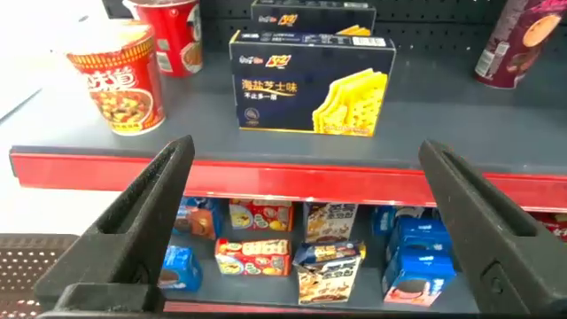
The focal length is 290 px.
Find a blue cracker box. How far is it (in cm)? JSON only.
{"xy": [310, 78], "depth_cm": 27.1}
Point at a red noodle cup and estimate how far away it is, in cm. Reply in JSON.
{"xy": [112, 58], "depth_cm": 25.0}
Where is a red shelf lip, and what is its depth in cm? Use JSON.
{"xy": [233, 180], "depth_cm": 28.4}
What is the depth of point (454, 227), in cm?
9.8
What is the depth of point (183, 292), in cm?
55.9
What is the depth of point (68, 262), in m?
0.067
